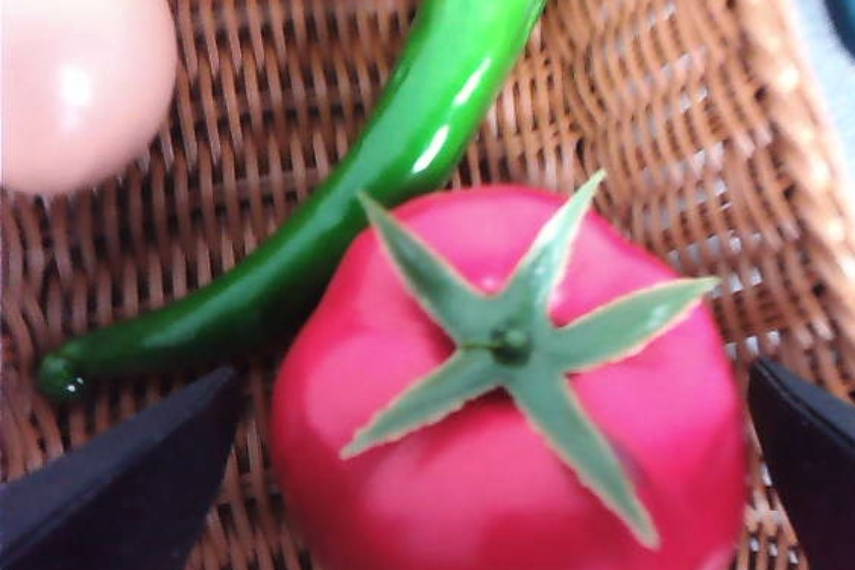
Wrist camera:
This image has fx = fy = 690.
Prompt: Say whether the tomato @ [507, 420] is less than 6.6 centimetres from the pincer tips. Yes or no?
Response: yes

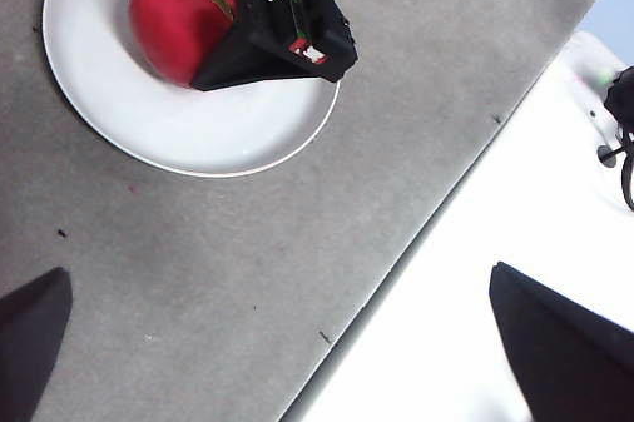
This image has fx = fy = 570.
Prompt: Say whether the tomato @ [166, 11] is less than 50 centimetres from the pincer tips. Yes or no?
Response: yes

